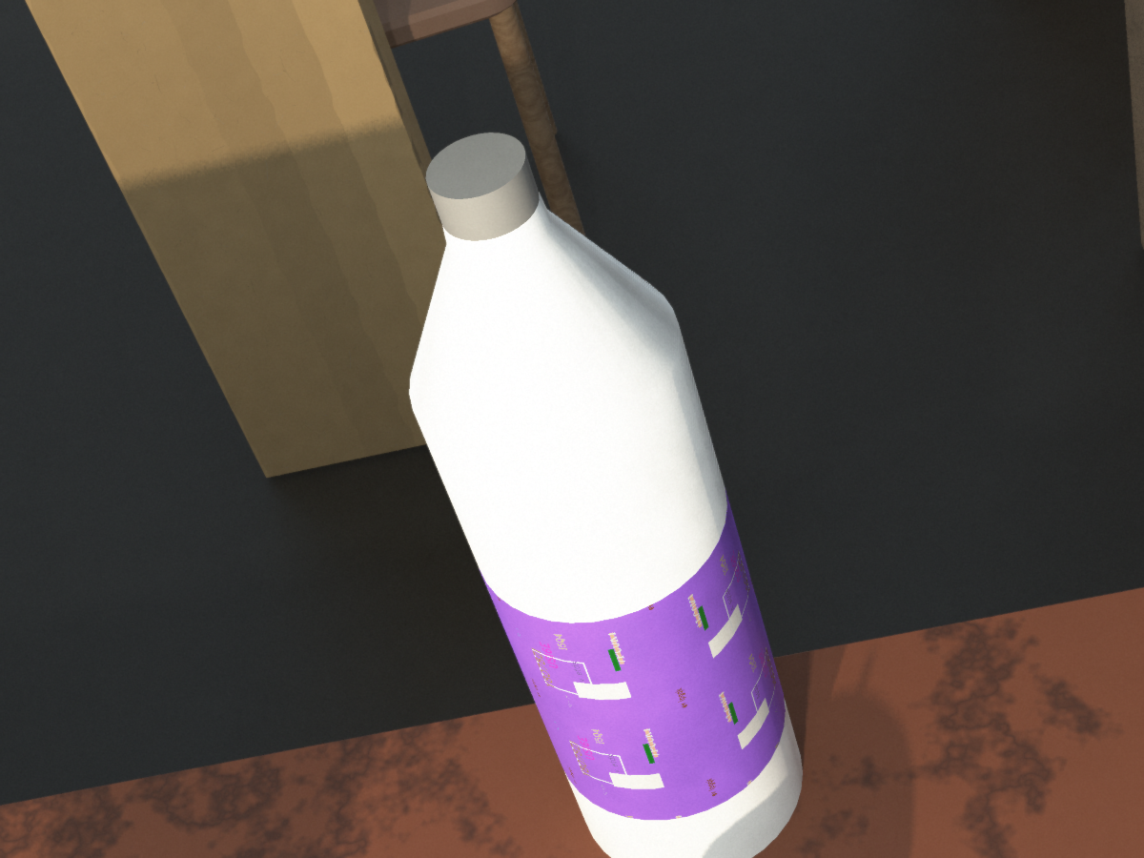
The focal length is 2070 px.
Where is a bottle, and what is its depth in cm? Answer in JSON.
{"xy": [600, 520], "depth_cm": 64.3}
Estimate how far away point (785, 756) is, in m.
0.774
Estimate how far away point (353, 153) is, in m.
2.012
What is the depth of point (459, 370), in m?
0.623
